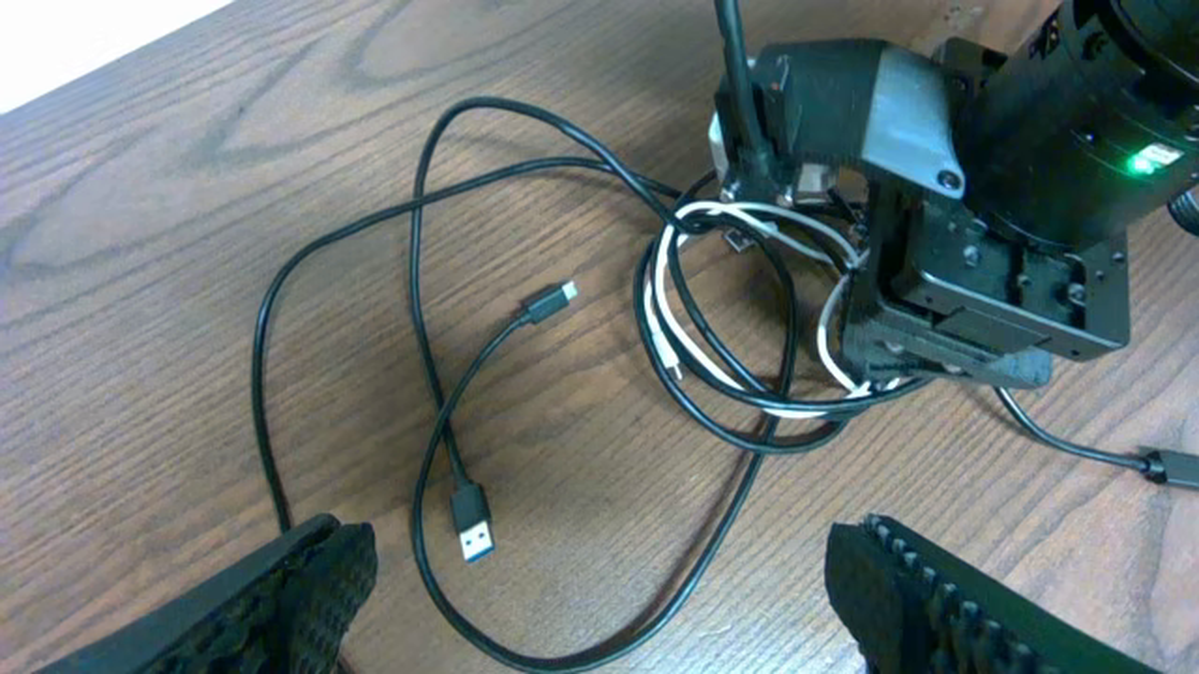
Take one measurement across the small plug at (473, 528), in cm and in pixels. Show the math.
Actual span ≈ 3.0 cm
Edges: (465, 486), (480, 559)
Span in pixels = √((480 - 465)² + (559 - 486)²) = 75 px
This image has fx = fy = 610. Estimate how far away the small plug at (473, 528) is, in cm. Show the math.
Depth = focal length · actual span / span in pixels = 610 · 3.0 / 75 = 24.4 cm
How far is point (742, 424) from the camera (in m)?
0.277
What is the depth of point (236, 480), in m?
0.264
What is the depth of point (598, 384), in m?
0.283
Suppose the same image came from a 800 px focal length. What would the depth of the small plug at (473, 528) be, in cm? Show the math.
Depth = focal length · actual span / span in pixels = 800 · 3.0 / 75 = 32.0 cm
